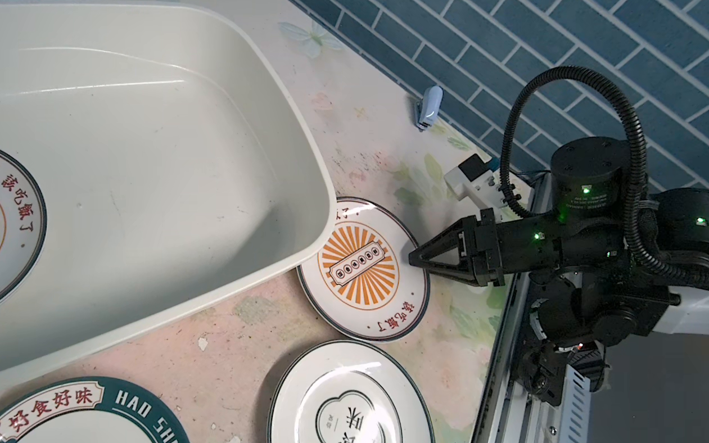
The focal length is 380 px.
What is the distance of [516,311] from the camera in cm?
56.8

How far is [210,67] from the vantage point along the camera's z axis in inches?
18.60

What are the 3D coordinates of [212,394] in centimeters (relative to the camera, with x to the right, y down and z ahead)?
(-13.6, 15.5, 33.2)

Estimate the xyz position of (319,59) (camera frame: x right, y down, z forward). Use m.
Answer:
(-0.065, -0.245, 0.647)

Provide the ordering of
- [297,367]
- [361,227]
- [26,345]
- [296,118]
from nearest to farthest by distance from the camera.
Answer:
[26,345] → [297,367] → [296,118] → [361,227]

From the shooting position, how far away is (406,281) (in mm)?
499

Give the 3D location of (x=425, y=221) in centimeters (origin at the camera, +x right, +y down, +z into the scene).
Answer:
(9.6, 0.4, 57.7)

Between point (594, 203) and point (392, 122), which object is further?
point (392, 122)

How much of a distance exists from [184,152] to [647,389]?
717mm

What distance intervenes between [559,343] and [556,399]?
6.5 cm

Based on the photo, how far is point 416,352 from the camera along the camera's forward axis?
0.463 m

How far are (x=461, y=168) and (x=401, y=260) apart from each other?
129 mm

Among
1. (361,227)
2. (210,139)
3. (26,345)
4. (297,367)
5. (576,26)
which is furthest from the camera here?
(576,26)

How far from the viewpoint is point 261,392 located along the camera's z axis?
356 mm

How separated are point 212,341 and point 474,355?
1.083 feet

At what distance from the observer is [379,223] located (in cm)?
52.5

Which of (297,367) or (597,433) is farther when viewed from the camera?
(597,433)

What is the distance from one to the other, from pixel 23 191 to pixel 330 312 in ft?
1.074

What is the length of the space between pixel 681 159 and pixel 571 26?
0.865 feet

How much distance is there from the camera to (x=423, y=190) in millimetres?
607

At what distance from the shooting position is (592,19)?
0.628 metres

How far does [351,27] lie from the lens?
2.490ft
